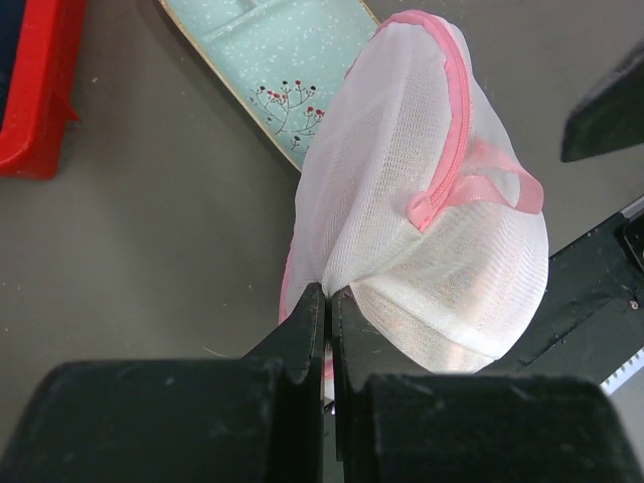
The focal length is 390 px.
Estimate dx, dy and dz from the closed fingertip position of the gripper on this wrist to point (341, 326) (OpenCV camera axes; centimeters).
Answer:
(0.3, 0.2, -5.0)

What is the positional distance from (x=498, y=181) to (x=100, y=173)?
0.840 feet

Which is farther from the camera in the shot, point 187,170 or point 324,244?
point 187,170

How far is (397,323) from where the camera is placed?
156 mm

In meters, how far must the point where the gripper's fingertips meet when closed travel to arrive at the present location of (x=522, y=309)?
0.094

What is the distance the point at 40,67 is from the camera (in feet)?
0.647

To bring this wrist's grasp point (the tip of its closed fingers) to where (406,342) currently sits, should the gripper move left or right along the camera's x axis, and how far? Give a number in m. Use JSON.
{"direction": "right", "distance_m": 0.032}

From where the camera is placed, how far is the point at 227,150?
0.295m

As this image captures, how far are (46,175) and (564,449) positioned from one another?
30.3 cm

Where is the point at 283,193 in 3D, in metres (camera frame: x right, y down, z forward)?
(-0.034, -0.037, 0.301)

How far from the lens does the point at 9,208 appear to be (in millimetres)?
253

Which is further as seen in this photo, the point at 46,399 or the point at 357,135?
the point at 357,135

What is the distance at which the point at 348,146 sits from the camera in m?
0.139

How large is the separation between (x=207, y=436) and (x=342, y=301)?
91 mm

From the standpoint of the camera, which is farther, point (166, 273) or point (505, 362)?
point (505, 362)

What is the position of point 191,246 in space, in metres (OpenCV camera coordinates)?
(-0.096, 0.003, 0.279)

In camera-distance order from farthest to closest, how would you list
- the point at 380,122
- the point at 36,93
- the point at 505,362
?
the point at 505,362 → the point at 36,93 → the point at 380,122

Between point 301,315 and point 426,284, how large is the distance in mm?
63

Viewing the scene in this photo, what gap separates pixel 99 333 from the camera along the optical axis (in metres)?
0.256

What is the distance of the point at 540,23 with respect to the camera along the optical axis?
39.6cm

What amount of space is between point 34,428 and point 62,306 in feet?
0.877

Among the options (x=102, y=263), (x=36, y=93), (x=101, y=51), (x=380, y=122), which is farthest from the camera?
(x=101, y=51)

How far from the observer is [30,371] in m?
0.243

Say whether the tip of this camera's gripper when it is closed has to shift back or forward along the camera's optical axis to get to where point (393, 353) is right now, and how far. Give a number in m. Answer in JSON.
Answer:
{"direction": "back", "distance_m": 0.066}

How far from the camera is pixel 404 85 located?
127 millimetres

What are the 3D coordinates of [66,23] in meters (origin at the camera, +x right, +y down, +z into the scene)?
(-0.165, -0.139, 0.247)

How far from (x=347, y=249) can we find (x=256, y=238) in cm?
18.0
